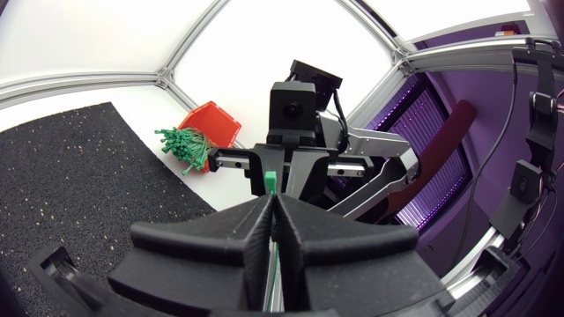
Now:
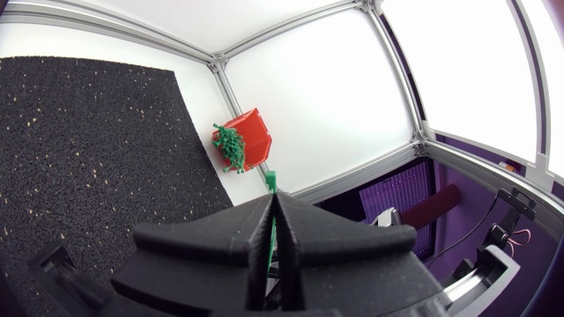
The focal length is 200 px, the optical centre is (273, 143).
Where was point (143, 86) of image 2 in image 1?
[78, 125]
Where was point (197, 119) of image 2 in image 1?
[148, 135]
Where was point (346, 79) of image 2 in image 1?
[293, 32]
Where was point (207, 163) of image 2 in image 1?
[166, 173]
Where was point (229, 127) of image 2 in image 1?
[180, 128]
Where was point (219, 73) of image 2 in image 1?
[170, 86]
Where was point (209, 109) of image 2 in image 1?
[164, 122]
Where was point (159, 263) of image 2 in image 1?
on the gripper
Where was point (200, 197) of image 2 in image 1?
[161, 210]
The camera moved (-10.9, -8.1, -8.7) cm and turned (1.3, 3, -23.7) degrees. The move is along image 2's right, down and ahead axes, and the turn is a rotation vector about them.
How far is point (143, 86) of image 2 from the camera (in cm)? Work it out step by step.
In image 1: (78, 125)
Lens distortion: too large to triangulate
Depth ≈ 33.8 cm
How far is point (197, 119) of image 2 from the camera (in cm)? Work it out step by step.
In image 1: (148, 135)
Lens distortion: too large to triangulate
Depth ≈ 54.5 cm
